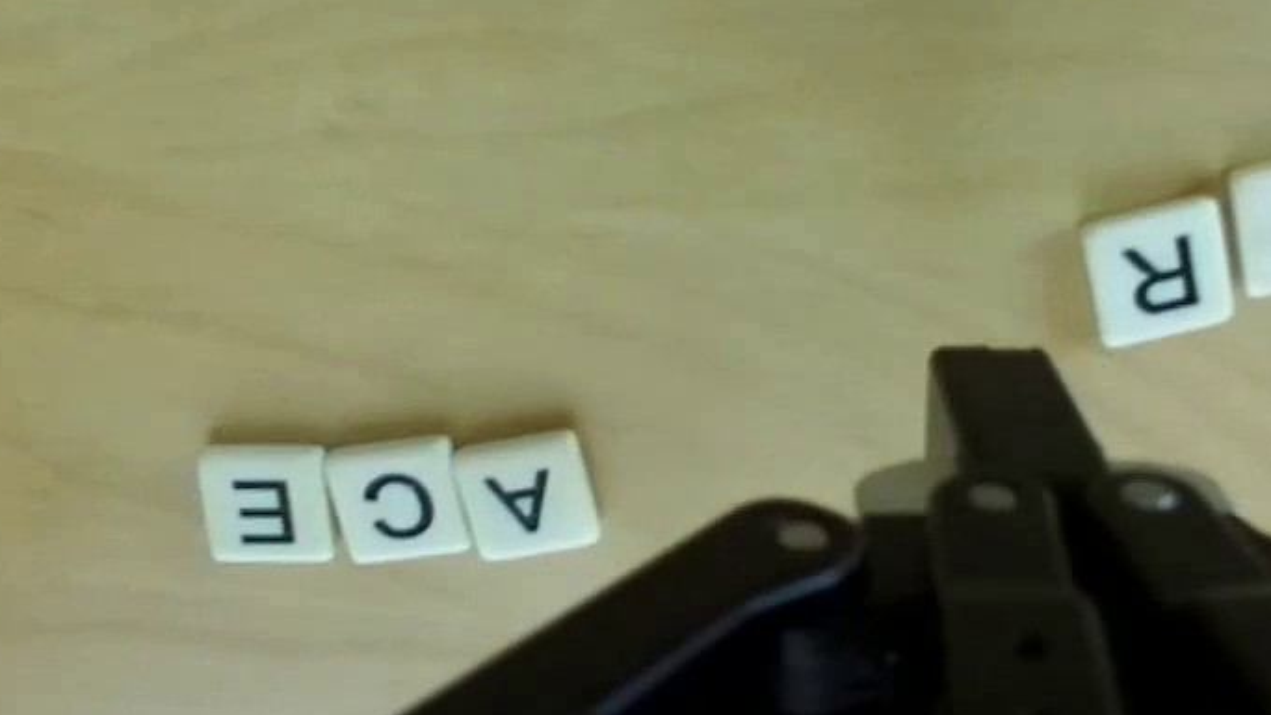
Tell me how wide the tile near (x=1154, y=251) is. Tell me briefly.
About 0.02 m across.

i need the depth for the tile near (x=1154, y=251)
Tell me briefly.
I'd say 0.19 m.

